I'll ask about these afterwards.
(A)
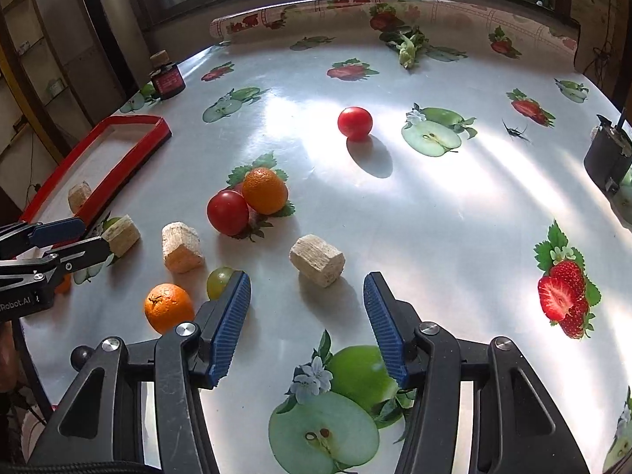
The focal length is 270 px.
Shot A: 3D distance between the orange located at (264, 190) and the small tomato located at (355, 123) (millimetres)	104
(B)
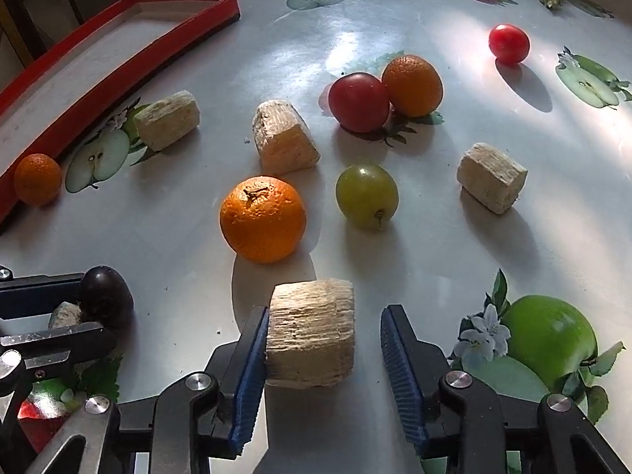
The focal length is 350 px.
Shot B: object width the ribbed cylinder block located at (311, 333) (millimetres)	26
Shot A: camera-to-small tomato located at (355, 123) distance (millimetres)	227
